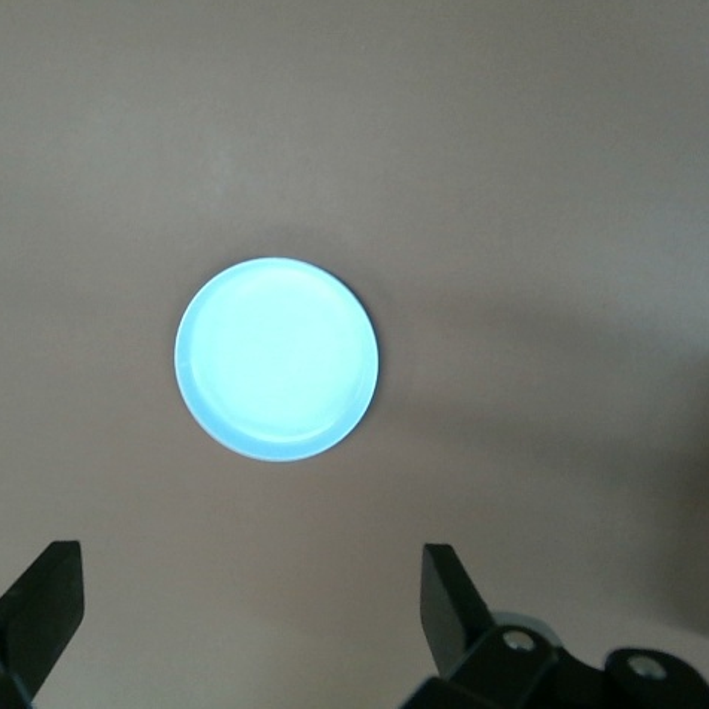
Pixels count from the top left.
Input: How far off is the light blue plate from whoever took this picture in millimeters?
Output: 533 millimetres
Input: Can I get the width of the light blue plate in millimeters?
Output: 186 millimetres
